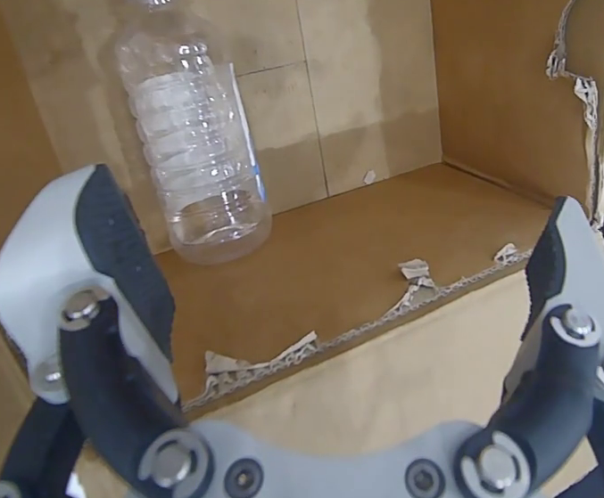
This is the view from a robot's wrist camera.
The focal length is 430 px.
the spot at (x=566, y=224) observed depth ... 10.8 cm
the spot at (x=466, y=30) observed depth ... 28.6 cm
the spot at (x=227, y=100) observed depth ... 25.0 cm
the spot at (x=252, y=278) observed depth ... 27.2 cm
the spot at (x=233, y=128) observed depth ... 25.8 cm
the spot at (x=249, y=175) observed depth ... 27.7 cm
